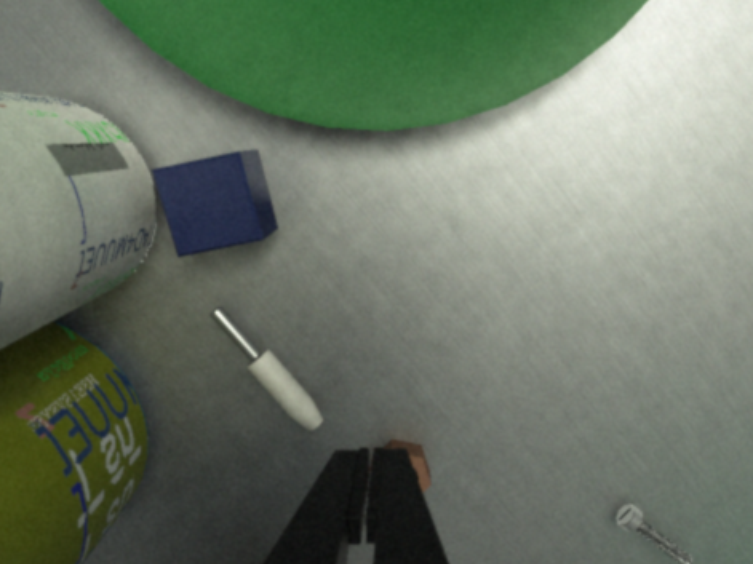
Camera distance of the block in meters? Answer: 0.150 m.
Estimate how far the plug sits to the left or right of the gripper tips. Measure in meters. Answer: Roughly 0.030 m left.
Is the spot at (210, 553) within 0.04 m of the gripper's line of approach? Answer: No.
You're looking through the wrist camera. How would you move to aim straight at the block in meters? Answer: Translate 0.037 m left and 0.058 m up.
